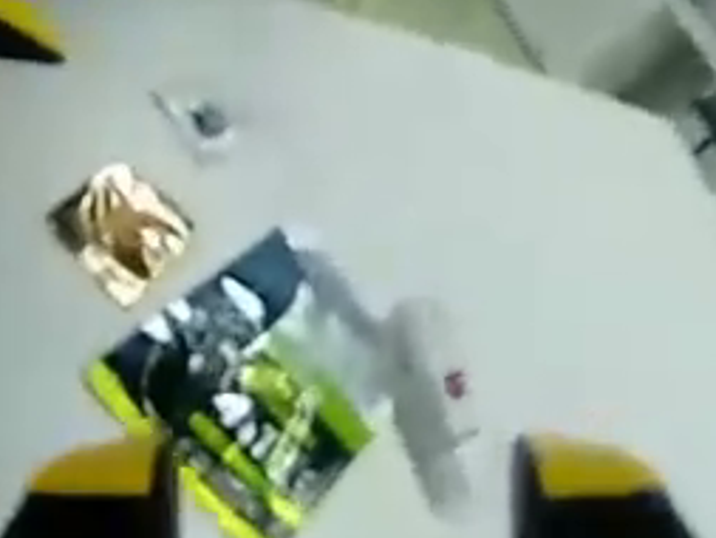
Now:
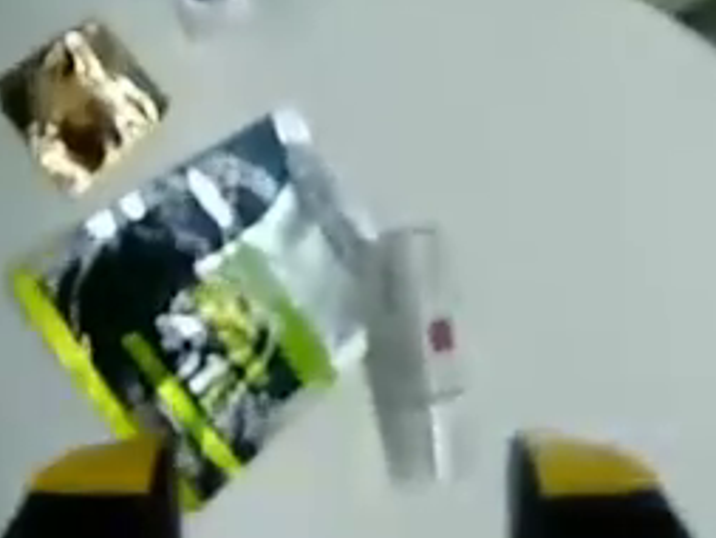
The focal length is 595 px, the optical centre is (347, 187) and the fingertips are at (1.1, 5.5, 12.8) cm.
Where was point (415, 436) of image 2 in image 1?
[447, 479]
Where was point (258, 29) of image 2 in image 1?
[263, 158]
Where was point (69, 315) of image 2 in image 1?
[143, 406]
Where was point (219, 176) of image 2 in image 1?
[247, 279]
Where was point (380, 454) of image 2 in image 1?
[420, 500]
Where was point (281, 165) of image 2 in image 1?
[296, 267]
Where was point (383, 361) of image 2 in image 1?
[410, 418]
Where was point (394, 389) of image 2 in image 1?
[424, 440]
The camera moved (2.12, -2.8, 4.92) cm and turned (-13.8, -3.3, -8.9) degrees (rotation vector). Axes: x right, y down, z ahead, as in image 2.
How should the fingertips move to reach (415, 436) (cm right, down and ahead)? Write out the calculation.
Match in image 1: (447, 479)
Lens distortion: too large to triangulate
Depth by eye: about 25.7 cm
Right of the camera: about 3.2 cm
Down from the camera: about 11.6 cm
Offset = (right, down, depth) - fingertips = (3.2, 11.6, 25.7) - (1.1, 5.5, 12.8) = (2.1, 6.1, 12.9) cm
If I closed now, would that point be between the fingertips? no
